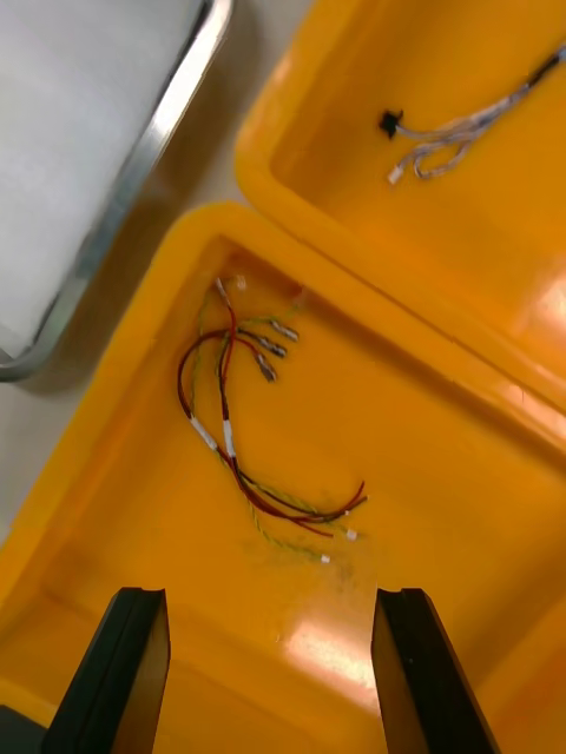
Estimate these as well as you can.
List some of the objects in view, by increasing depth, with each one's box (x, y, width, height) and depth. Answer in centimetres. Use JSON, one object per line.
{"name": "metal tray", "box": [0, 0, 235, 382], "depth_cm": 21.5}
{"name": "yellow plastic bin", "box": [236, 0, 330, 410], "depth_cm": 25.9}
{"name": "yellow plastic bin", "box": [0, 205, 566, 549], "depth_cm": 29.4}
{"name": "red black wire harness", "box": [177, 279, 191, 258], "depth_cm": 29.8}

